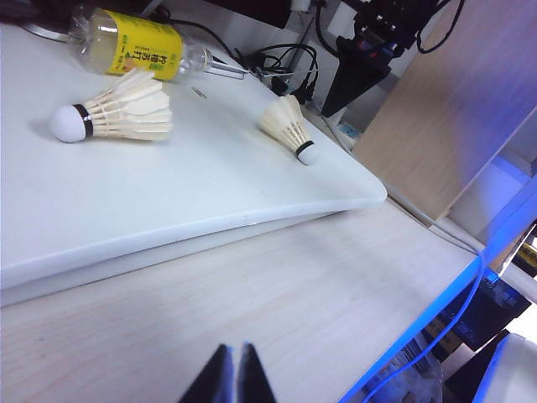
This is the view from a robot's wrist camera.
**Question:** If the end effector travels 180 millimetres straight along where it's pointed, does it stop short of the yellow label?
**Answer:** Yep.

**Question:** To center the yellow label on the gripper's axis, what sideways and vertical motion is required (millimeters)? No need to be exact.
**Answer:** 133 millimetres to the left / 26 millimetres up.

**Question:** Going 400 millimetres along the direction the fingers point: short of the shuttlecock at [131, 109] still?
**Answer:** Nope.

**Question:** Which way is the shuttlecock at [131, 109] from the gripper, left or right?
**Answer:** Left.

